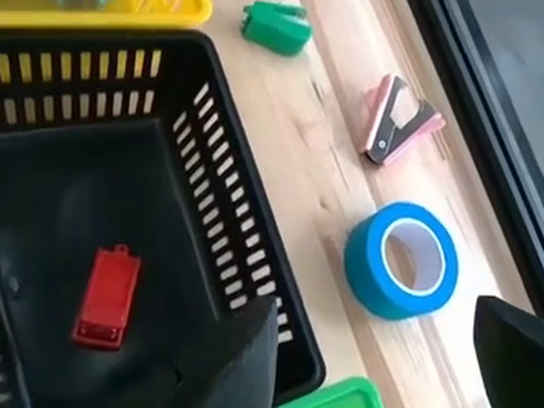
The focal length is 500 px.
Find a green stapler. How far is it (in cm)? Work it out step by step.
Pixel: (277, 25)
Opposite edges: (241, 22), (312, 33)
Size in the image = √((312 - 241)² + (33 - 22)²) = 72 px
Actual size ≈ 4.1 cm
Distance from the camera = focal length · actual size / size in the image = 500 · 4.1 / 72 = 28.5 cm
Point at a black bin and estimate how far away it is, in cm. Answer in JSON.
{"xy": [68, 185], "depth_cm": 21.2}
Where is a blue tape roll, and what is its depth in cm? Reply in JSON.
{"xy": [404, 259], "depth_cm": 29.2}
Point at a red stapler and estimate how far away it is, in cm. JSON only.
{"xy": [107, 295], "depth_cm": 18.7}
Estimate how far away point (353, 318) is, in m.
0.264
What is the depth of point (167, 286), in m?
0.220
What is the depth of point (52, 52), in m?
0.181
